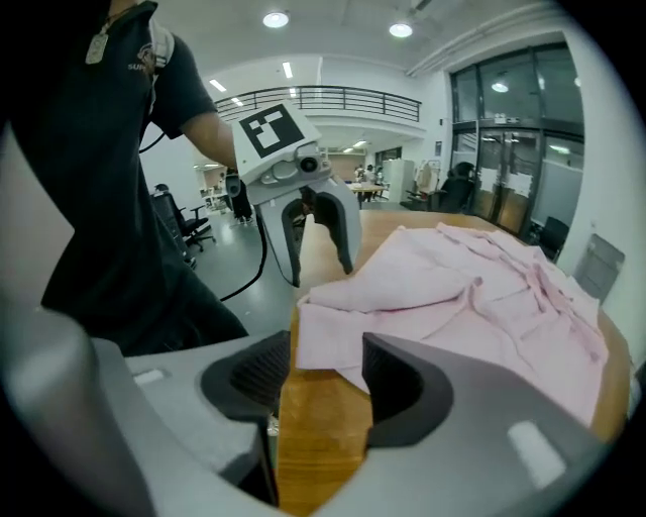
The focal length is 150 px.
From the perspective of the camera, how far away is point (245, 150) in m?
0.125

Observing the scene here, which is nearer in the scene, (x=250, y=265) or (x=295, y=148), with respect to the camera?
(x=295, y=148)

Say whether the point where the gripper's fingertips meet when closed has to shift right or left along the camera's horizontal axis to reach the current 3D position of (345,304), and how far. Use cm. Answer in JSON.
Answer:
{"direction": "right", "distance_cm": 3.6}

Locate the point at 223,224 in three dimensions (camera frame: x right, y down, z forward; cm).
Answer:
(-261.2, -88.7, 347.2)

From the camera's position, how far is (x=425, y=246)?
32.7cm

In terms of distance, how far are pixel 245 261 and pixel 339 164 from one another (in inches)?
231.20

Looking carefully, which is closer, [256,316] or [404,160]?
[256,316]

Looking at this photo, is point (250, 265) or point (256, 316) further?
point (250, 265)

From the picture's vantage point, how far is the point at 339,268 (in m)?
0.286

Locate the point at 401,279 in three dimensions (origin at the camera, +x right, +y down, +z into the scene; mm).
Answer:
(126, 33, 234)

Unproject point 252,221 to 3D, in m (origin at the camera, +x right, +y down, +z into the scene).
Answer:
(-1.734, -0.903, 3.431)

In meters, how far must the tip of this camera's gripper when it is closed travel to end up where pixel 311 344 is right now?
0.061

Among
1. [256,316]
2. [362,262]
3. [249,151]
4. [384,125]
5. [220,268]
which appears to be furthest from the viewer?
[384,125]

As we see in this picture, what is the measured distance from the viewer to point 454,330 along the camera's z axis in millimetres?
145

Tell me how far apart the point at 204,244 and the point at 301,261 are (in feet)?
10.084

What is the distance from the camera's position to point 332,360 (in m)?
0.135

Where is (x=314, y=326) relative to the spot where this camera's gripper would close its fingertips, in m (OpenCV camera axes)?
(-0.005, 0.028, 0.065)

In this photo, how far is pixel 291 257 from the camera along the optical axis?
0.505 ft

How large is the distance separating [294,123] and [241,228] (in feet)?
11.340

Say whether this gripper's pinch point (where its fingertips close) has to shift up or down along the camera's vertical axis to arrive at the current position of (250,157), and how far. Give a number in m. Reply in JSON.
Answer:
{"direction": "up", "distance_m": 0.155}

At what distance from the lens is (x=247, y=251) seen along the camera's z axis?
213.7 cm

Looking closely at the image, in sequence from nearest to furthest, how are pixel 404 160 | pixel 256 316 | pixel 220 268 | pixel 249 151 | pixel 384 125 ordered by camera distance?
1. pixel 249 151
2. pixel 256 316
3. pixel 220 268
4. pixel 384 125
5. pixel 404 160

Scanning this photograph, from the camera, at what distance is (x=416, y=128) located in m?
3.582

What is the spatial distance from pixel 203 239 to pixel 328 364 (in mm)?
3190

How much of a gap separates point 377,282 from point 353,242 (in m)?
0.098

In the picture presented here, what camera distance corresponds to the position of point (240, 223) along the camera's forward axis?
3382mm

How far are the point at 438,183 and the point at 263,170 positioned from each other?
5469 millimetres
